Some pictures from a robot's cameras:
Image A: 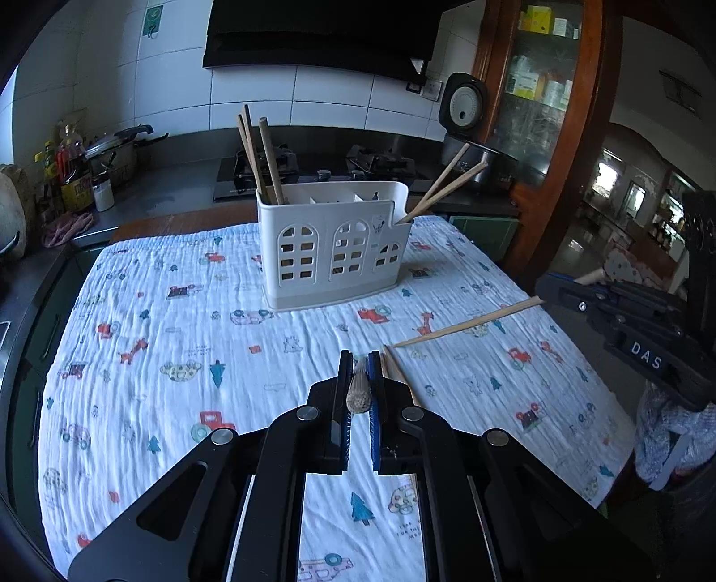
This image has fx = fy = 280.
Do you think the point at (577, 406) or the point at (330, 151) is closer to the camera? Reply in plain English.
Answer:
When the point at (577, 406) and the point at (330, 151) are compared by distance to the camera, the closer is the point at (577, 406).
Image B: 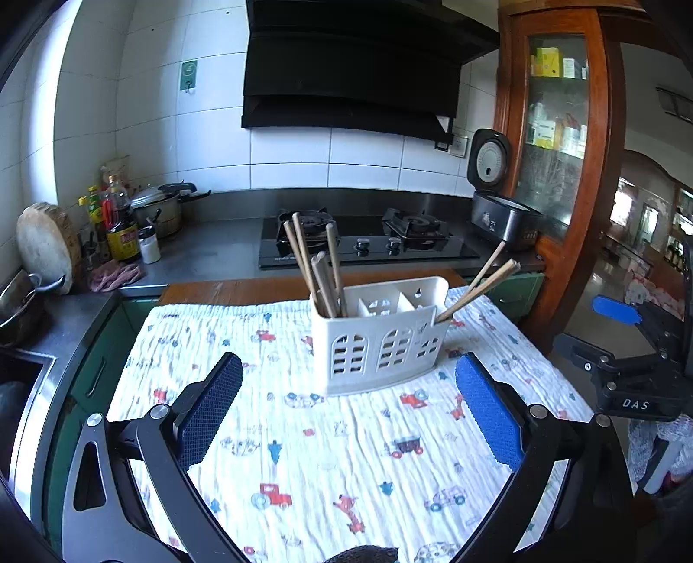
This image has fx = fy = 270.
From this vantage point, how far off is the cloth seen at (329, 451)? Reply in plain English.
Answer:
Looking through the camera, the cloth seen at (329, 451) is about 27.9 cm away.
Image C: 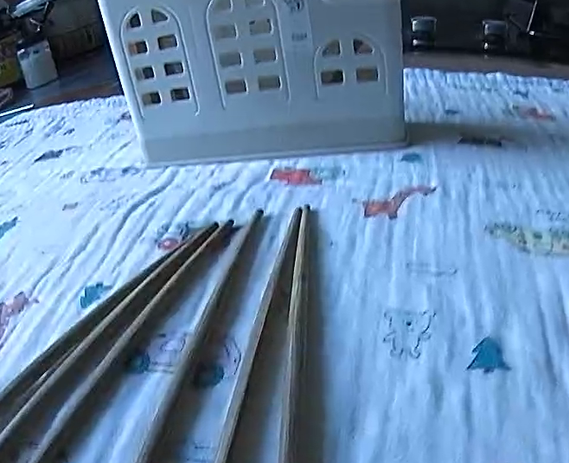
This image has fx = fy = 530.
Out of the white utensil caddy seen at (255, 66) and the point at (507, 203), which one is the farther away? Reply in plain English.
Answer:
Of the white utensil caddy seen at (255, 66) and the point at (507, 203), the one with the larger depth is the white utensil caddy seen at (255, 66).
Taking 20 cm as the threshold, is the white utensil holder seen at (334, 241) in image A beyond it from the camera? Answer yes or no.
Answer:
Yes.
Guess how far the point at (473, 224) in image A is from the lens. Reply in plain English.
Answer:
The image puts the point at (473, 224) in image A at a depth of 89.8 cm.
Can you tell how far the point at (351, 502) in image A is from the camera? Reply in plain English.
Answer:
From the lens, the point at (351, 502) in image A is about 18.1 cm away.
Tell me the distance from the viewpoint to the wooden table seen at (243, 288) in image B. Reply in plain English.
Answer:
The range from the camera to the wooden table seen at (243, 288) in image B is 58.6 cm.
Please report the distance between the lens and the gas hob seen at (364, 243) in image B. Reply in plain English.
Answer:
The gas hob seen at (364, 243) in image B lies at roughly 82.9 cm from the camera.
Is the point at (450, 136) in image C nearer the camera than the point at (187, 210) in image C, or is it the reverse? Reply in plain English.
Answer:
From the camera's viewpoint, the closer of the point at (450, 136) in image C and the point at (187, 210) in image C is the point at (187, 210) in image C.
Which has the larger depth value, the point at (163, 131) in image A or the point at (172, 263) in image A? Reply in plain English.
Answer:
Of the point at (163, 131) in image A and the point at (172, 263) in image A, the more remote from the camera is the point at (163, 131) in image A.
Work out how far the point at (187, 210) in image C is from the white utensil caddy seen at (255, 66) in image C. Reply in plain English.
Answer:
The vector from the point at (187, 210) in image C to the white utensil caddy seen at (255, 66) in image C has a length of 10.7 cm.
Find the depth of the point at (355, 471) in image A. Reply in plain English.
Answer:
The image puts the point at (355, 471) in image A at a depth of 20.5 cm.
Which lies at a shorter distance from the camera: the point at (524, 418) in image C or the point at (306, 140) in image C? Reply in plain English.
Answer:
Between the point at (524, 418) in image C and the point at (306, 140) in image C, the lens is nearest to the point at (524, 418) in image C.
